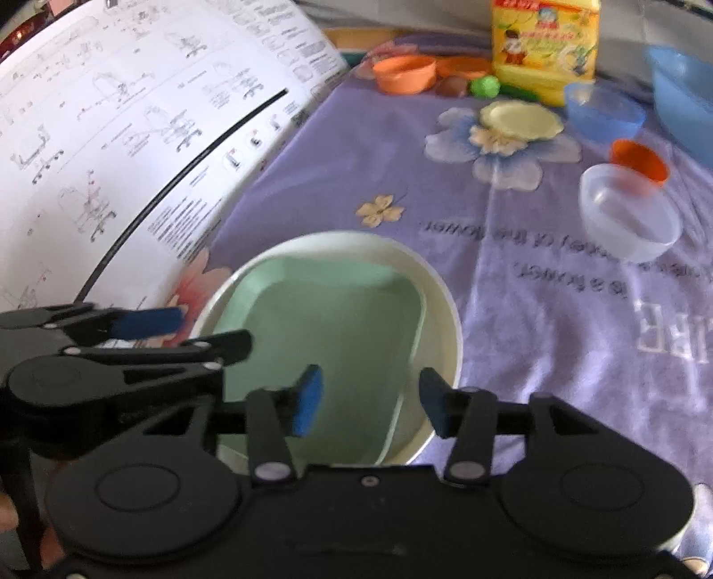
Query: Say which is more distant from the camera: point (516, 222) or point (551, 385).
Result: point (516, 222)
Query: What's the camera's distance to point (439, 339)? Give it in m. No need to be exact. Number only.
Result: 0.18
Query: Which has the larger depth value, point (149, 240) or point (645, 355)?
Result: point (149, 240)
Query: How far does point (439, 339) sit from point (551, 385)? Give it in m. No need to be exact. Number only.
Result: 0.07
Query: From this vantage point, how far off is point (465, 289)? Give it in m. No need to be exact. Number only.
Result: 0.22
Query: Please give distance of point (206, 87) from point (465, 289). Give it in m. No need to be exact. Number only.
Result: 0.44
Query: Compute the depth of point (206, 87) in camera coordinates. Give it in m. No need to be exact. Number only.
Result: 0.36
